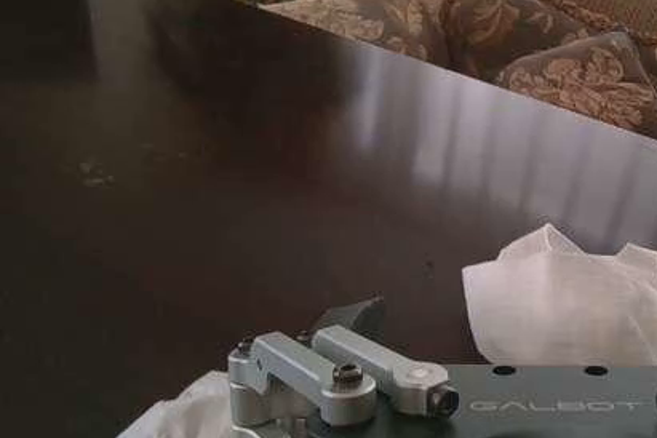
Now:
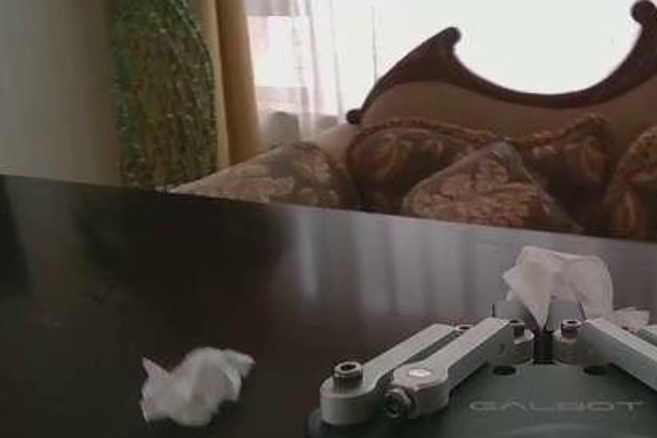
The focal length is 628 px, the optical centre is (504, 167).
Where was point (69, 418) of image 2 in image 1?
[95, 386]
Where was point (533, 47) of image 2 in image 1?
out of view
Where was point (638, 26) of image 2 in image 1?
out of view
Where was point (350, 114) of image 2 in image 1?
out of view
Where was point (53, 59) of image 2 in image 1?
out of view
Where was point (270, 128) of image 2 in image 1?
out of view
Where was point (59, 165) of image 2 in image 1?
out of view
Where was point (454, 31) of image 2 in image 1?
out of view
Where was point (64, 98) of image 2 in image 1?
out of view
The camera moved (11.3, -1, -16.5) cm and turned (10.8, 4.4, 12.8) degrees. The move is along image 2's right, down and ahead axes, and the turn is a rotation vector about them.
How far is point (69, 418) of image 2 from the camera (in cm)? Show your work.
Same point in image 1: (95, 386)
Lens distortion: too large to triangulate
Depth ≈ 31.5 cm
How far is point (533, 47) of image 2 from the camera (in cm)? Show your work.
Same point in image 1: out of view, so can't triangulate
Depth ≈ 233.8 cm
